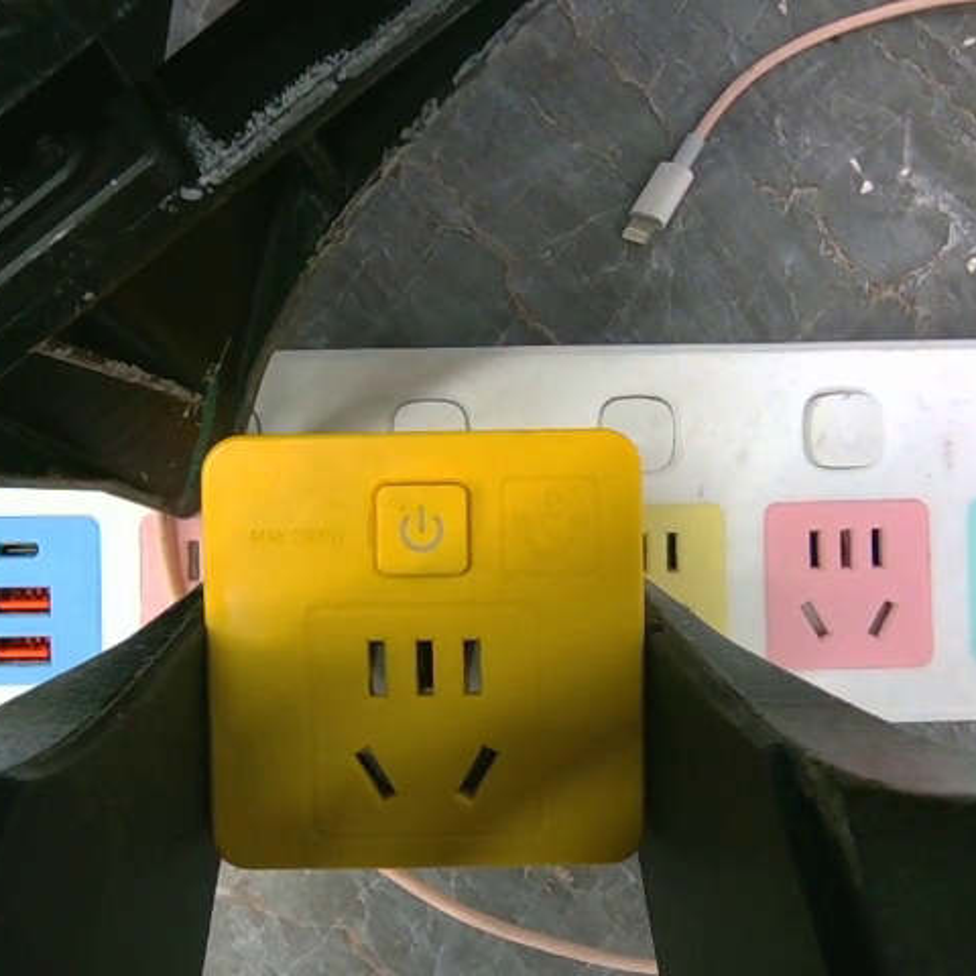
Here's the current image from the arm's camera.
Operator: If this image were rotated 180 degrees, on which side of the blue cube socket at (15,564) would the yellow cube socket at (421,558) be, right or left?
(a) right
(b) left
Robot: (b)
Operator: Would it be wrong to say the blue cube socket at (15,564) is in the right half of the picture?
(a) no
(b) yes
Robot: (b)
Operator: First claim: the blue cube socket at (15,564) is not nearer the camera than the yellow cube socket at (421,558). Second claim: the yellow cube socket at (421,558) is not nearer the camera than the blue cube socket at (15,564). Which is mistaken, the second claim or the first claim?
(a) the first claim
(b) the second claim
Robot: (b)
